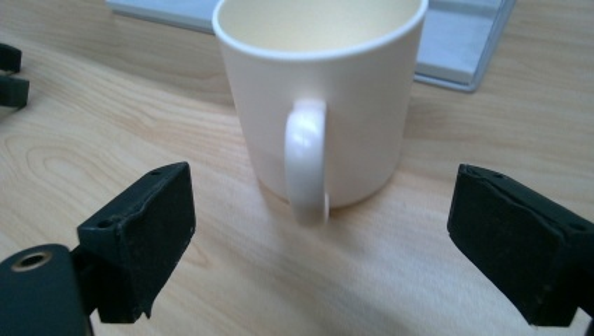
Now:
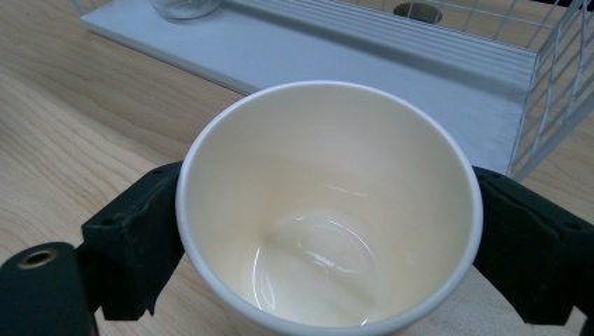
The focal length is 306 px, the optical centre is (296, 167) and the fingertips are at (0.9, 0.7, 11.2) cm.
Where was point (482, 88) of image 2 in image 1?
[457, 11]
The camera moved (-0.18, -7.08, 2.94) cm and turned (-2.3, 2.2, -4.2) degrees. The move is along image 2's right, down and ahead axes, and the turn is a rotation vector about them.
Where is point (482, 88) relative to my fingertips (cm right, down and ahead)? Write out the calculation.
In image 1: (457, 11)
Lens distortion: small
Without the rotation = (457, 11) rotated by (2.3, -2.2, 4.2) degrees = (457, 10)
Parallax in y = 10 - 88 = -78 px
Pixels from centre = 10 - 167 = -157 px
Depth = (focal length * move down - pixels from centre * move ahead) / parallax = (306 * (-7.08) - (-157) * 2.94) / (-78) = (-2166.48 - (-461.58)) / (-78) = -1704.9 / (-78) = 21.9 cm
Right of the camera ≈ 13.5 cm
Down from the camera ≈ -5.7 cm
Offset = (right, down, depth) - fingertips = (13.5, -5.7, 21.9) - (0.9, 0.7, 11.2) = (12.6, -6.4, 10.7) cm
Is that point where the fingertips would close? no
